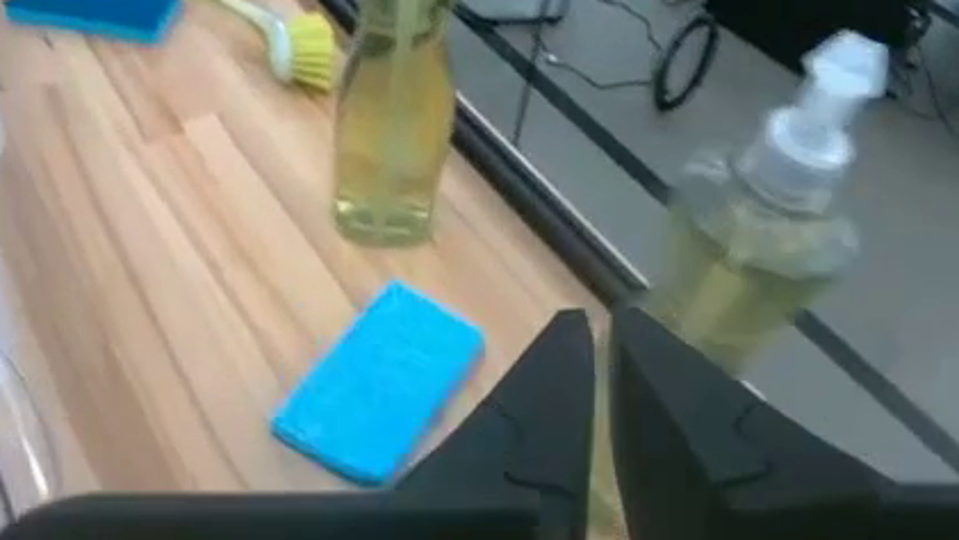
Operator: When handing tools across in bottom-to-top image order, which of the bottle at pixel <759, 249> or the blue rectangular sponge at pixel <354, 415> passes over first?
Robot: the blue rectangular sponge
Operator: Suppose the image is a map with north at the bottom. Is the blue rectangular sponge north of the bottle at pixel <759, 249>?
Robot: yes
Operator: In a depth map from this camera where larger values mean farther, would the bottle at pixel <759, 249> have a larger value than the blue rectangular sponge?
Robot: no
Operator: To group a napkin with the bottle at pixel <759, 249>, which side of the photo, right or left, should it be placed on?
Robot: right
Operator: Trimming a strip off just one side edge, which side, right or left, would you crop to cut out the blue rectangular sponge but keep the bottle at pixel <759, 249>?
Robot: left
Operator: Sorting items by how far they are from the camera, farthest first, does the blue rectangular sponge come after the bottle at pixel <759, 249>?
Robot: no
